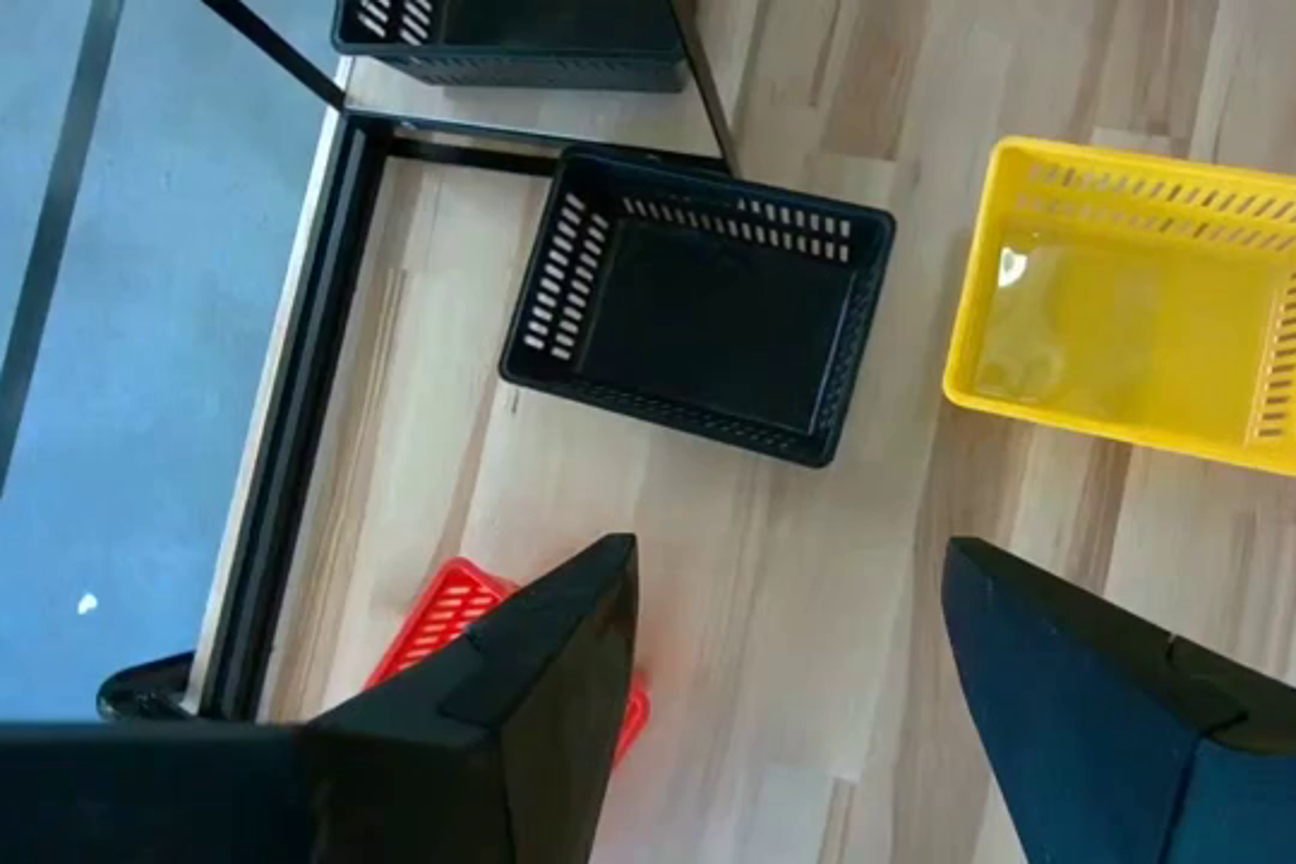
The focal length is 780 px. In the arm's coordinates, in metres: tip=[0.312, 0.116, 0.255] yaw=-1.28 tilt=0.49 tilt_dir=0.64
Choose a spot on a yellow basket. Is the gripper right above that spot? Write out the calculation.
Yellow basket: at (1179, 279)
Spot straight below the gripper: (862, 540)
Gap right in the picture ≈ 0.147 m
Gap up in the picture ≈ 0.118 m
Picture right, in the arm's axes = (cos(yaw), sin(yaw)) = (cos(-1.28), sin(-1.28)) = (0.287, -0.958)
Picture up, in the arm's axes = (-sin(yaw), cos(yaw)) = (0.958, 0.287)
Move = gap right × picture right + gap up × picture up = 0.147 × (0.287, -0.958) + 0.118 × (0.958, 0.287) = (0.155, -0.107) m
New position = tip + move = (0.312, 0.116) + (0.155, -0.107) = (0.467, 0.009) m
Length of the move = √(0.155² + (-0.107)²) = 0.188 m
Lined up (within 0.02 m)? 0.188 ≥ 0.02, so no
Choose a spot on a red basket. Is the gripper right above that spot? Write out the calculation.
Red basket: at (466, 591)
Spot straight below the gripper: (862, 540)
Gap right in the picture ≈ -0.184 m
Gap up in the picture ≈ -0.023 m
Picture right, in the arm's axes = (cos(yaw), sin(yaw)) = (cos(-1.28), sin(-1.28)) = (0.287, -0.958)
Picture up, in the arm's axes = (-sin(yaw), cos(yaw)) = (0.958, 0.287)
Move = gap right × picture right + gap up × picture up = -0.184 × (0.287, -0.958) + (-0.023) × (0.958, 0.287) = (-0.075, 0.170) m
New position = tip + move = (0.312, 0.116) + (-0.075, 0.170) = (0.237, 0.286) m
Length of the move = √((-0.075)² + 0.170²) = 0.186 m
Lined up (within 0.02 m)? 0.186 ≥ 0.02, so no
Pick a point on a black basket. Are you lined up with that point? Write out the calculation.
Black basket: at (706, 274)
Spot straight below the gripper: (862, 540)
Gap right in the picture ≈ -0.074 m
Gap up in the picture ≈ 0.132 m
Picture right, in the arm's axes = (cos(yaw), sin(yaw)) = (cos(-1.28), sin(-1.28)) = (0.287, -0.958)
Picture up, in the arm's axes = (-sin(yaw), cos(yaw)) = (0.958, 0.287)
Move = gap right × picture right + gap up × picture up = -0.074 × (0.287, -0.958) + 0.132 × (0.958, 0.287) = (0.105, 0.109) m
New position = tip + move = (0.312, 0.116) + (0.105, 0.109) = (0.417, 0.225) m
Length of the move = √(0.105² + 0.109²) = 0.151 m
Lined up (within 0.02 m)? 0.151 ≥ 0.02, so no
